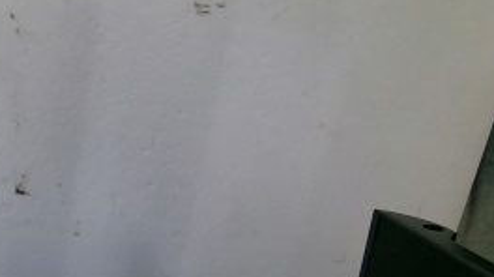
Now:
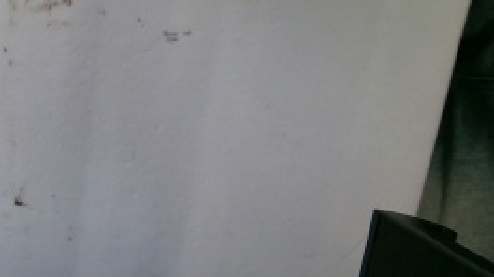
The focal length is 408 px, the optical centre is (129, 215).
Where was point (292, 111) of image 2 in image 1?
[333, 99]
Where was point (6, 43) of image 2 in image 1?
[13, 9]
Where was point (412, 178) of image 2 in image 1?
[460, 179]
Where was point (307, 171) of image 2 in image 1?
[345, 167]
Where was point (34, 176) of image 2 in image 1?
[39, 162]
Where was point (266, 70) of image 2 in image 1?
[307, 51]
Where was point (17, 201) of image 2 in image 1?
[19, 189]
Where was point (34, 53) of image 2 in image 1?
[45, 21]
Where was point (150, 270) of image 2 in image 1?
[165, 271]
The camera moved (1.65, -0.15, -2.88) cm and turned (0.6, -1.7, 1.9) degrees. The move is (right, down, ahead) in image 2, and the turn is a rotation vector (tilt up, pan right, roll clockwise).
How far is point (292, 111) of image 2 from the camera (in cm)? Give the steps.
In image 1: (333, 99)
Lens distortion: small
With the camera's turn undone = (333, 99) rotated by (-0.6, 1.7, -1.9) degrees = (344, 95)
Parallax in x = 344 − 292 = 52 px
Pixels from centre = 344 − 129 = 215 px
Depth = (focal length × move right − pixels from centre × move ahead) / parallax = (408 × 1.65 − 215 × (-2.88)) / 52 = (673.2 − (-619.2)) / 52 = 1292.4 / 52 = 24.9 cm
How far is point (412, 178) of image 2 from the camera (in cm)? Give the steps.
In image 1: (460, 179)
Lens distortion: small
With the camera's turn undone = (460, 179) rotated by (-0.6, 1.7, -1.9) degrees = (479, 171)
Parallax in x = 479 − 412 = 67 px
Pixels from centre = 479 − 129 = 350 px
Depth = (focal length × move right − pixels from centre × move ahead) / parallax = (408 × 1.65 − 350 × (-2.88)) / 67 = (673.2 − (-1008)) / 67 = 1681.2 / 67 = 25.1 cm
